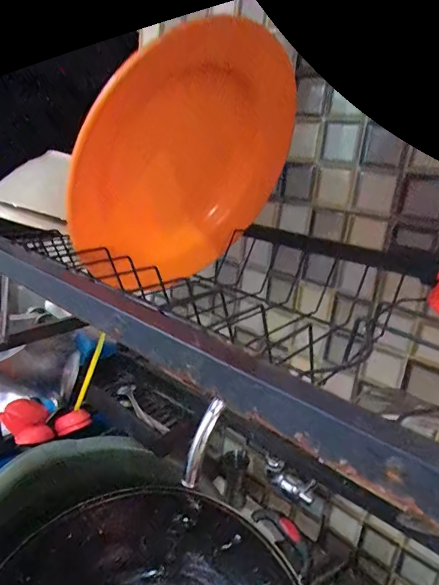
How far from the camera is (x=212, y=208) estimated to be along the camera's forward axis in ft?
1.219

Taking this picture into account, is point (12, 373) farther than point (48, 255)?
Yes

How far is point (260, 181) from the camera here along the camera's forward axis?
38.0 cm

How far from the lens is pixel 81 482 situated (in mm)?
467

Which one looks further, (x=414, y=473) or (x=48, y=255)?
(x=48, y=255)

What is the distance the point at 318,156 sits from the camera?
0.481m

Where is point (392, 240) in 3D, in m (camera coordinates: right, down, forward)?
(0.193, -0.058, 0.442)

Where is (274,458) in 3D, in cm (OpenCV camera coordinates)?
(7.5, 22.6, 53.9)

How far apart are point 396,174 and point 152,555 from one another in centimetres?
53.2

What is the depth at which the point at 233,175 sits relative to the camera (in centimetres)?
36.0

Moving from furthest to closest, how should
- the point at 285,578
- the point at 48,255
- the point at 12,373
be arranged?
the point at 12,373 > the point at 285,578 > the point at 48,255

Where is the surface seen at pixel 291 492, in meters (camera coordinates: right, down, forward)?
(0.096, 0.270, 0.533)

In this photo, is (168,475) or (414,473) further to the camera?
(168,475)

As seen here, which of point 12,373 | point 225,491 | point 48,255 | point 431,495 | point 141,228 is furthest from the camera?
point 225,491

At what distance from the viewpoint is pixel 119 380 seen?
630mm

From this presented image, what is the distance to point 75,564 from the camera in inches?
18.02

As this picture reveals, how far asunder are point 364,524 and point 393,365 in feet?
0.791

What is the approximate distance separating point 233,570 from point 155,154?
18.88 inches

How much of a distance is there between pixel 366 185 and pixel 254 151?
167mm

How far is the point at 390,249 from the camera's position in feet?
1.452

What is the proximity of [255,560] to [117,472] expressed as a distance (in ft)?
0.644

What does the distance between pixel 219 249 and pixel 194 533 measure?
14.21 inches

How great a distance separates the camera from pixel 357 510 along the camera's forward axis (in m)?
0.544
